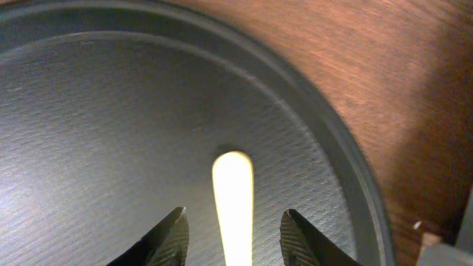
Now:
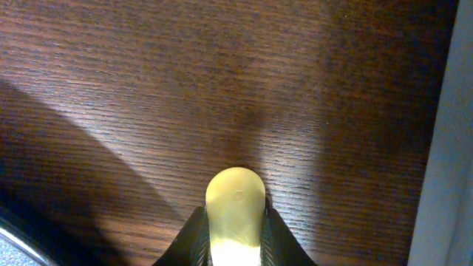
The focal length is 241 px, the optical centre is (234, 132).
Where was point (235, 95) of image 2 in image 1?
[418, 122]
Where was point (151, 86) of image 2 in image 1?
[380, 106]
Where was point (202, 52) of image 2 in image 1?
[408, 98]
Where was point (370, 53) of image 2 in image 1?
out of view
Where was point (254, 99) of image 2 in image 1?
[427, 126]
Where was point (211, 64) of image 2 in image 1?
[411, 104]
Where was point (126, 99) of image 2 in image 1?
[366, 108]
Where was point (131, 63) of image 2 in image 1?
[374, 93]
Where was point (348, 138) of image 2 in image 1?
[470, 159]
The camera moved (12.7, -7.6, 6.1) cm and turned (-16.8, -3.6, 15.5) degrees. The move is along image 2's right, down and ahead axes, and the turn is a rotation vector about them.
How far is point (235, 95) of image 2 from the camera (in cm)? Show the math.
Same point in image 1: (418, 122)
Lens distortion: small
With the camera's turn undone = (418, 122) rotated by (16.8, 3.6, -15.5) degrees = (441, -14)
Shift in x = 441 − 235 = 206 px
Pixels from centre = 441 − 234 = 207 px
Depth = (focal length × move right − pixels from centre × move ahead) ÷ shift = (241 × 12.7 − 207 × 6.1) ÷ 206 = (3060.7 − 1262.7) ÷ 206 = 1798 ÷ 206 = 8.7 cm
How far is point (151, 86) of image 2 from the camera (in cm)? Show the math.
Same point in image 1: (380, 106)
Lens distortion: small
With the camera's turn undone = (380, 106) rotated by (16.8, 3.6, -15.5) degrees = (394, -20)
Shift in x = 394 − 151 = 243 px
Pixels from centre = 394 − 234 = 160 px
Depth = (focal length × move right − pixels from centre × move ahead) ÷ shift = (241 × 12.7 − 160 × 6.1) ÷ 243 = (3060.7 − 976) ÷ 243 = 2084.7 ÷ 243 = 8.6 cm
